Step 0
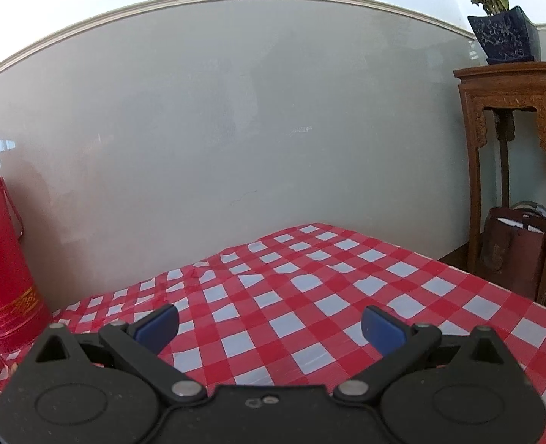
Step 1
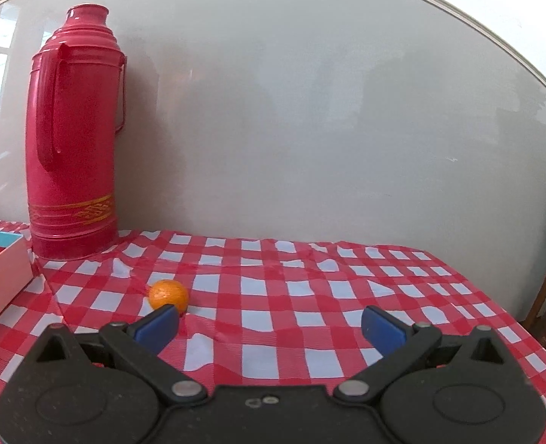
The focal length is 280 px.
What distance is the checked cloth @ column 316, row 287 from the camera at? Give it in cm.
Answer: 33.8
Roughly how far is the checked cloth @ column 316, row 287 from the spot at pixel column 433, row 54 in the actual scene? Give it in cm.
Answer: 49.2
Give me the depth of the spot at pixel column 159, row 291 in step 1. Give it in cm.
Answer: 23.9
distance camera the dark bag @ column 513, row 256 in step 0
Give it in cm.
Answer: 54.7
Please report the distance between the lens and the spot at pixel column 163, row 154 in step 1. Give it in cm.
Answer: 42.8
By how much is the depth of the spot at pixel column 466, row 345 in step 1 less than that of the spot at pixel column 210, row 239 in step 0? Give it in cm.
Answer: 47.2
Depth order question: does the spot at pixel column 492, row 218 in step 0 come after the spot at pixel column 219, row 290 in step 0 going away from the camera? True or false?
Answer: true
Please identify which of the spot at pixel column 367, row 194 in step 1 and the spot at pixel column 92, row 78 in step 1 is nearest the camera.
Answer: spot at pixel column 92, row 78 in step 1
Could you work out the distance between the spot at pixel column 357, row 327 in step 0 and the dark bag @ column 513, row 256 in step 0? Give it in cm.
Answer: 63.9
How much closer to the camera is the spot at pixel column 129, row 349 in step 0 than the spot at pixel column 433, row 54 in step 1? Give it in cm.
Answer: 35.0
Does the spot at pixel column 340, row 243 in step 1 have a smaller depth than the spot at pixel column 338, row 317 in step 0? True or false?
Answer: false
